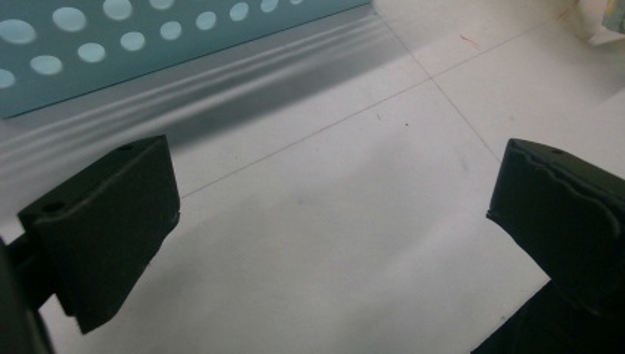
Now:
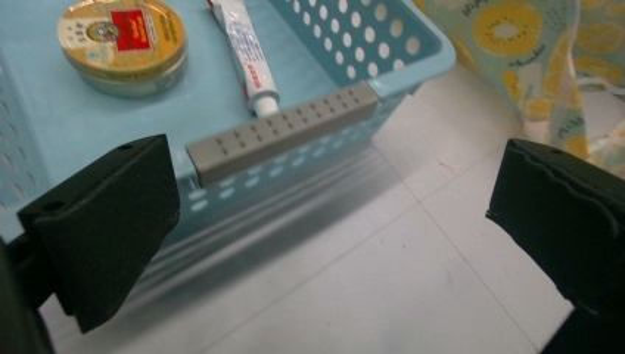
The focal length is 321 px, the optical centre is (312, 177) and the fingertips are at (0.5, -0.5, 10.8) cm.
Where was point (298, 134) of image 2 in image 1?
out of view
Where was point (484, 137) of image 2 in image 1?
[521, 12]
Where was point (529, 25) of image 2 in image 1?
out of view
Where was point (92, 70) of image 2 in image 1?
out of view
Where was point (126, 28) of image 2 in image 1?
out of view
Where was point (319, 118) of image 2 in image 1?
out of view
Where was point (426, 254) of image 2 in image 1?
[435, 135]
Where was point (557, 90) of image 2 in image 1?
out of view
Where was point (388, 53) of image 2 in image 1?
out of view
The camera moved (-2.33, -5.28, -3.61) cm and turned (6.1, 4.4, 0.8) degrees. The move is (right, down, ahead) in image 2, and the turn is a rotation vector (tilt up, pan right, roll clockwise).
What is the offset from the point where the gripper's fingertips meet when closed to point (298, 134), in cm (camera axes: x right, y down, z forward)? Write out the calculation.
Match in image 1: out of view, so can't triangulate
Depth by eye ≈ 12.3 cm
Right of the camera = (x - centre x) * depth / focal length = (298 - 312) * 12.3 / 321 = -0.5 cm
Down from the camera = (y - centre y) * depth / focal length = (134 - 177) * 12.3 / 321 = -1.6 cm
From the fingertips = (right, down, depth) - fingertips = (-0.5, -1.6, 12.3) - (0.5, -0.5, 10.8) = (-1.0, -1.1, 1.5) cm
Between the fingers? no
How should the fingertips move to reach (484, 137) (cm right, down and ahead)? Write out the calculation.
Match in image 1: (521, 12)
Lens distortion: small
Without the rotation = (521, 12) rotated by (-6.1, -4.4, -0.8) degrees = (477, 57)
Shift in y = 57 - 137 = -80 px
Pixels from centre = 57 - 177 = -120 px
Depth = (focal length * move down - pixels from centre * move ahead) / shift = (321 * (-5.28) - (-120) * (-3.61)) / (-80) = (-1694.88 - 433.2) / (-80) = -2128.08 / (-80) = 26.6 cm
Right of the camera = (x - centre x) * depth / focal length = (484 - 312) * 26.6 / 321 = 14.3 cm
Down from the camera = (y - centre y) * depth / focal length = (137 - 177) * 26.6 / 321 = -3.3 cm
From the fingertips = (right, down, depth) - fingertips = (14.3, -3.3, 26.6) - (0.5, -0.5, 10.8) = (13.8, -2.8, 15.8) cm
Between the fingers? no
